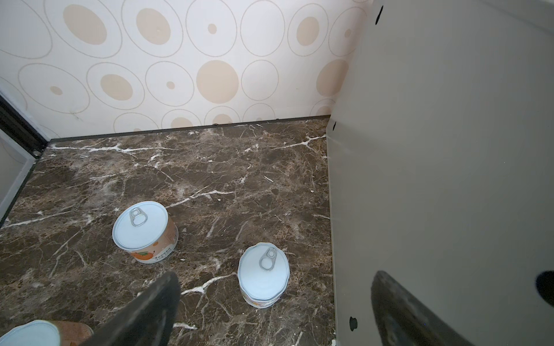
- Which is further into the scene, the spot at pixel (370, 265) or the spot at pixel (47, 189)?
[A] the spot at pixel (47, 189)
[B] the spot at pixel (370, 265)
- A
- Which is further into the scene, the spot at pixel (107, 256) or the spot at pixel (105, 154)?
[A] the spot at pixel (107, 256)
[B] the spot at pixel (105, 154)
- B
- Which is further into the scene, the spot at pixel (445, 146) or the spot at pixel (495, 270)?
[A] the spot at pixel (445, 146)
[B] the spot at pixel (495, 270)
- A
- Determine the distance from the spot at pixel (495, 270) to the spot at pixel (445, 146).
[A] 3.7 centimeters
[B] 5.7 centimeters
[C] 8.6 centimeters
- C
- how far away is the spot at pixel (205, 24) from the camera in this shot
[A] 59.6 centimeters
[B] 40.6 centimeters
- B
